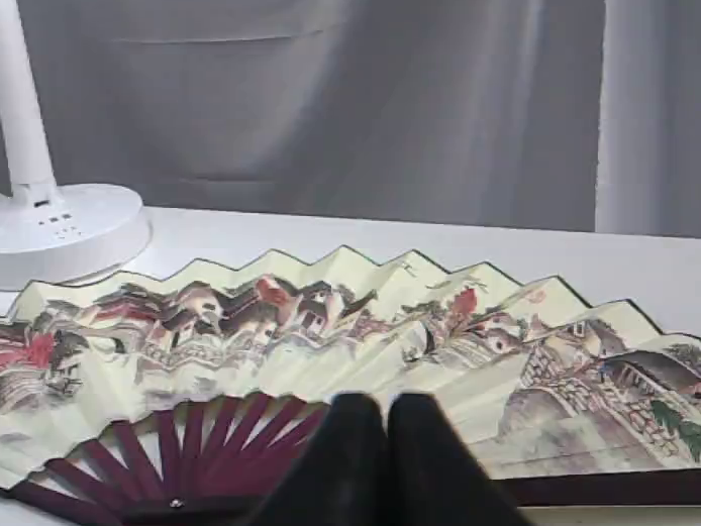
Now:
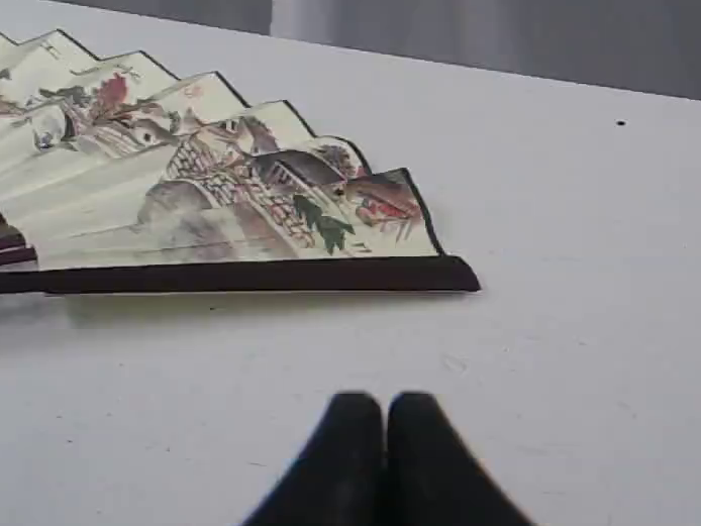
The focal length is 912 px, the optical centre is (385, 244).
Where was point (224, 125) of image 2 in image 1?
[571, 329]
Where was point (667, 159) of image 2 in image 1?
out of view
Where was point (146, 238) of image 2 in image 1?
[510, 450]
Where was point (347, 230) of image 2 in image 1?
out of view
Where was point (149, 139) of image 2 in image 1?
[502, 348]
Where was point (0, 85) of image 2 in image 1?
[370, 306]
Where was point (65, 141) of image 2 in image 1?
[428, 355]
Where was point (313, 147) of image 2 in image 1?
[663, 347]
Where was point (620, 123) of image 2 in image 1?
out of view
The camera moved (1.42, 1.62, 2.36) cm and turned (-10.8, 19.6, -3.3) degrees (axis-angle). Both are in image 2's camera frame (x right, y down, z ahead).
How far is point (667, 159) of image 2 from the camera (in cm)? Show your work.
Same point in image 1: out of view, so can't triangulate
Estimated depth ≈ 59.9 cm
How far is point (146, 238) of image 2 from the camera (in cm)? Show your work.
Same point in image 1: (510, 450)
Lens distortion: small
With the camera's turn undone = (510, 450) rotated by (10.8, -19.6, 3.3) degrees = (187, 272)
Shift in x = 187 − 146 = 41 px
Pixels from centre = 187 − 385 = -198 px
Depth = (focal length × move right − pixels from centre × move ahead) / shift = (912 × 1.42 − (-198) × 2.36) / 41 = (1295.04 − (-467.28)) / 41 = 1762.32 / 41 = 43.0 cm
